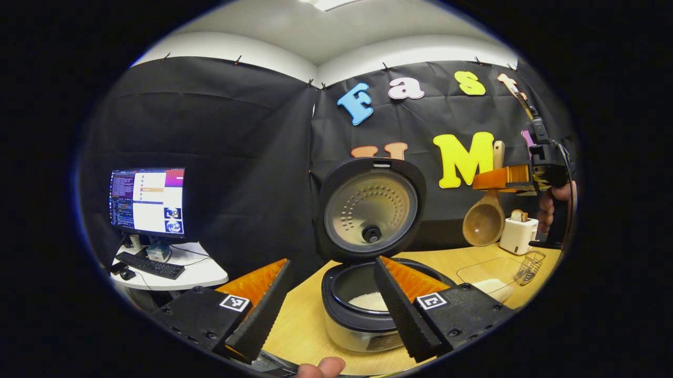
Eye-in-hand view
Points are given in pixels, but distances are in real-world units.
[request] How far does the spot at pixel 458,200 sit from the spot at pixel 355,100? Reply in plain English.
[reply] Roughly 84.8 centimetres in a straight line.
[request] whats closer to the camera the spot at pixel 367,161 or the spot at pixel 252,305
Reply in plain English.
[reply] the spot at pixel 252,305
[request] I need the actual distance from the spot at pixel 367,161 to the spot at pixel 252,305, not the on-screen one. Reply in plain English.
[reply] Roughly 24.7 centimetres.
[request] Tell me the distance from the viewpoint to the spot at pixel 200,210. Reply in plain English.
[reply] 59.3 centimetres from the camera.
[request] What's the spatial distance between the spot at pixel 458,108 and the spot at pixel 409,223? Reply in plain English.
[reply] roughly 73.3 centimetres
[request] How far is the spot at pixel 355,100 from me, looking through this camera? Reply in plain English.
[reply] 87.8 centimetres from the camera.
